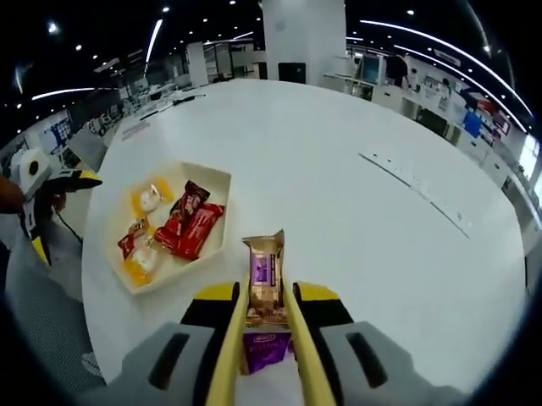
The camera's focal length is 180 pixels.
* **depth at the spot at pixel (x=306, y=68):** 2.063 meters.
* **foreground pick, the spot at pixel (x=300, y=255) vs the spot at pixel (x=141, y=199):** The spot at pixel (x=300, y=255).
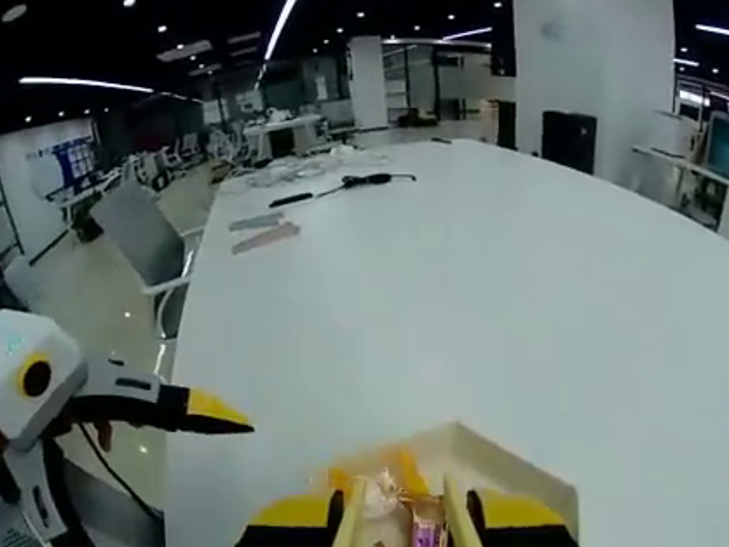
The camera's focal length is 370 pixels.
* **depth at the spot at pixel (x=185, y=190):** 5.185 meters.
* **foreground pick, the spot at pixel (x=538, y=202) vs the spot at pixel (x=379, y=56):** The spot at pixel (x=538, y=202).
